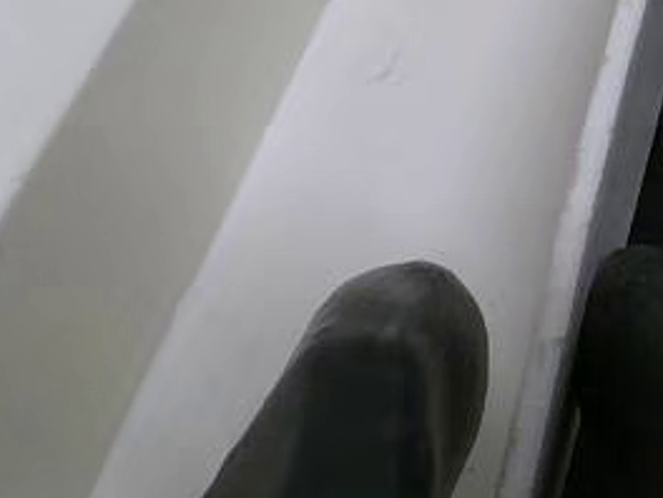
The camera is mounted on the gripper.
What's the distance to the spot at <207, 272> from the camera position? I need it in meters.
0.159 m
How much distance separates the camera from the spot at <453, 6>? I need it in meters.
0.177 m
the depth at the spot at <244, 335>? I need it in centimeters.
14.8 cm
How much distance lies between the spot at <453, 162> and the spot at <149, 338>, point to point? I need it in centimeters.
5.2 cm
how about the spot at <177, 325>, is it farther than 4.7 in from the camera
yep
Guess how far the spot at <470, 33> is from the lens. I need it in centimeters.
17.2 cm
